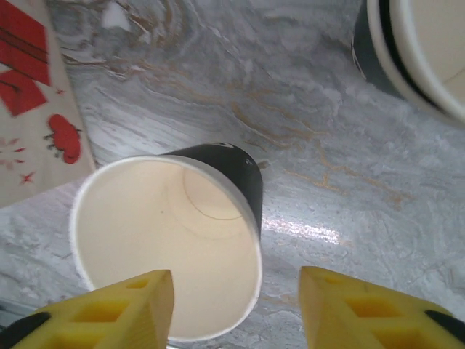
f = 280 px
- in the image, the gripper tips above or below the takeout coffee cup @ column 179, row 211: below
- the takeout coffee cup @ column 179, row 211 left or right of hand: left
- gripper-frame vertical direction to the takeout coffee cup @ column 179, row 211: down
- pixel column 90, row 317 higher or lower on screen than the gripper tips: lower
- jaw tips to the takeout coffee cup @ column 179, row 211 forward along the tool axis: 4.4 inches
